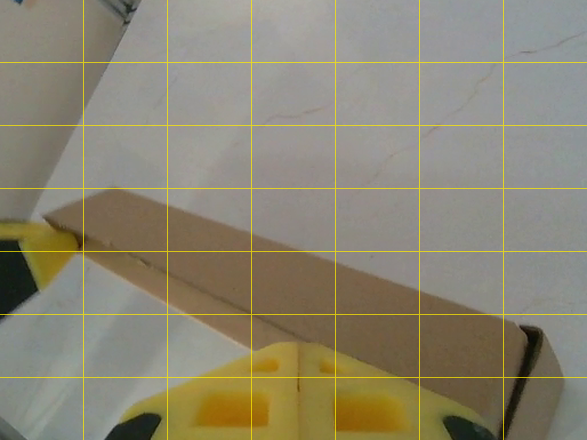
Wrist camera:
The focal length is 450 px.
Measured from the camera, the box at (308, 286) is 7.8in away.
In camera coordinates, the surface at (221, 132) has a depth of 20.9in.
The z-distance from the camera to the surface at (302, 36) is 20.7in.
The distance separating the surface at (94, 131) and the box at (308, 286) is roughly 24.0in.
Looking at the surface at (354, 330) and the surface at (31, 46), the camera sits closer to the surface at (354, 330).
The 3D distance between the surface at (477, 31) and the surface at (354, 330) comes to 13.7in.
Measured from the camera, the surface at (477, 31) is 15.9in away.
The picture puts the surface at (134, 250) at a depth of 9.6in.
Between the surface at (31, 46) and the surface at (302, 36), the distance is 19.8in.
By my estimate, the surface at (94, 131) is 27.2in from the camera.
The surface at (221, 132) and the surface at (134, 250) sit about 12.3in from each other.
